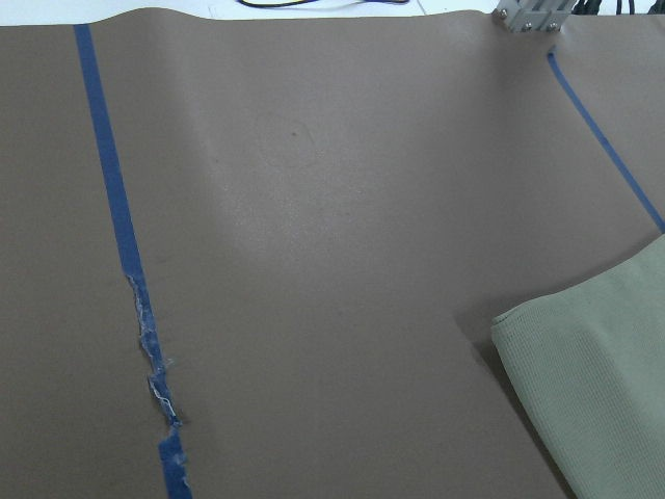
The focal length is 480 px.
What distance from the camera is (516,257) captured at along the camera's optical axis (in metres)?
0.34

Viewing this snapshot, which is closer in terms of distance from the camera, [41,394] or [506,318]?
[41,394]

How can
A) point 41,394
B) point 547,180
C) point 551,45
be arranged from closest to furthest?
point 41,394 → point 547,180 → point 551,45

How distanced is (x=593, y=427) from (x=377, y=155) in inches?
8.75

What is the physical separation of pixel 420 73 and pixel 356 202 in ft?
0.50

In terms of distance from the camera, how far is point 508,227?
1.141ft

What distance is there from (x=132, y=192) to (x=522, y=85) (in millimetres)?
341

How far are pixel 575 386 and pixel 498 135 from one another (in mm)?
200

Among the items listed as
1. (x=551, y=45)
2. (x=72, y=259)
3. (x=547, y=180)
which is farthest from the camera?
(x=551, y=45)

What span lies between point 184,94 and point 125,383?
0.639ft

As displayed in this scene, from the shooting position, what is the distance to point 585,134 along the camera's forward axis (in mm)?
421

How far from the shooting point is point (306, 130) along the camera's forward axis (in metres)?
0.34

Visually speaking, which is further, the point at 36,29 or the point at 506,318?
the point at 36,29

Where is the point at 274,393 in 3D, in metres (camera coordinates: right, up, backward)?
(-0.030, -0.073, -0.252)

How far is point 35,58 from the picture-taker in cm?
31.2

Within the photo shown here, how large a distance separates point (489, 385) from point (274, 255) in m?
0.15

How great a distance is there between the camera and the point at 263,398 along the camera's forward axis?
0.818 feet

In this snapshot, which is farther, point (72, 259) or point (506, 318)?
point (506, 318)

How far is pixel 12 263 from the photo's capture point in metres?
0.25

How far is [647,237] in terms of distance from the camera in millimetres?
380

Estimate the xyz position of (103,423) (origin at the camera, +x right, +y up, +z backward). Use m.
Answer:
(-0.107, -0.080, -0.226)

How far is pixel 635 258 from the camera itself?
1.191 ft

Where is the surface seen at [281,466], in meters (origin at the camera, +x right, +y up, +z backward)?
(-0.025, -0.105, -0.236)
